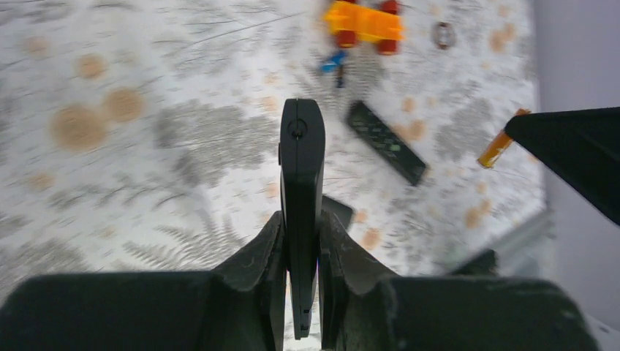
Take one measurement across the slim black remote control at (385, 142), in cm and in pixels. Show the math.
True size ~ 3.5 cm
Edge pixels: (377, 152), (394, 133)
Size in pixels = sqrt((394 - 377)**2 + (152 - 133)**2) = 25 px
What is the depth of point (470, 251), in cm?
54.9
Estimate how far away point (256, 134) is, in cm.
34.7
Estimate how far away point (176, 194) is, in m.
0.313
